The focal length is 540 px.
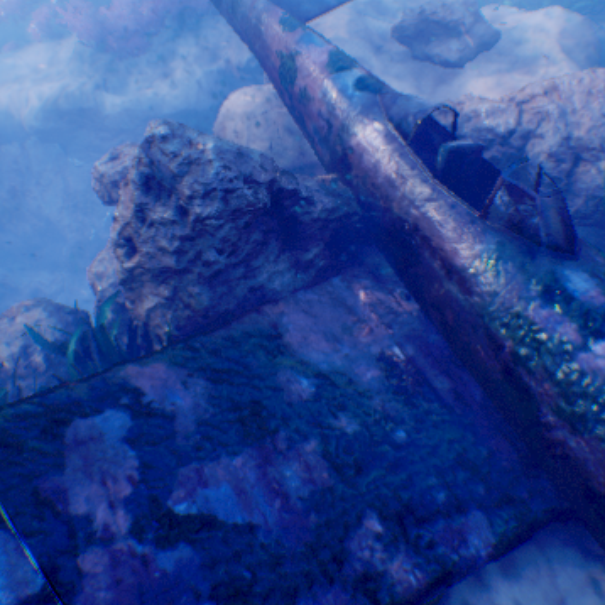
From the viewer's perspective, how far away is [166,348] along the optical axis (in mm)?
4562

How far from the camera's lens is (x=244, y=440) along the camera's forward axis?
4157mm

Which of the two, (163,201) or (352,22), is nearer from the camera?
(163,201)

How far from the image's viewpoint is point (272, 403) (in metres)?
4.47

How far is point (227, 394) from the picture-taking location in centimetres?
440

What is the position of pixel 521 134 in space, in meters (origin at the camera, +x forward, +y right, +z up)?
(6.33, 2.62, 2.04)

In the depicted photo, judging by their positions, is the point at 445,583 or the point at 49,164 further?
the point at 49,164

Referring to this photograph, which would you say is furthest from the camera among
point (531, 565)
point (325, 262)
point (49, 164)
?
point (49, 164)

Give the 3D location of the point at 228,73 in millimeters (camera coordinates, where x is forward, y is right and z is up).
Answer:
(13306, -1933, 6015)

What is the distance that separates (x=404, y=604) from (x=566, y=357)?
197cm

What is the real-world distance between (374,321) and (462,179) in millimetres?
1656

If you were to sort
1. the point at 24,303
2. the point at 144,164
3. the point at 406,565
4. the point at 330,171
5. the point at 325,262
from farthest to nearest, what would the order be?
1. the point at 24,303
2. the point at 330,171
3. the point at 325,262
4. the point at 144,164
5. the point at 406,565

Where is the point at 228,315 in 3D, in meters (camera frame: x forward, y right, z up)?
(5.28, -0.72, -0.09)

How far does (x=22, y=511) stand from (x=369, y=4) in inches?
427

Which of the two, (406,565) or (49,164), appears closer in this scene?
(406,565)

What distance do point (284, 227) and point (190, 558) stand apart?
3169mm

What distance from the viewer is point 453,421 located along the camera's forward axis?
15.5ft

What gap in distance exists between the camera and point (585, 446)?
13.3ft

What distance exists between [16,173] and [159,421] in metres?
11.6

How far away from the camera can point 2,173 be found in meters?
12.7

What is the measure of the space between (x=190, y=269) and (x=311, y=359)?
1.42 m

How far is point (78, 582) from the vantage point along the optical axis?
10.5ft

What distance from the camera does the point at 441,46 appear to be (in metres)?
8.25
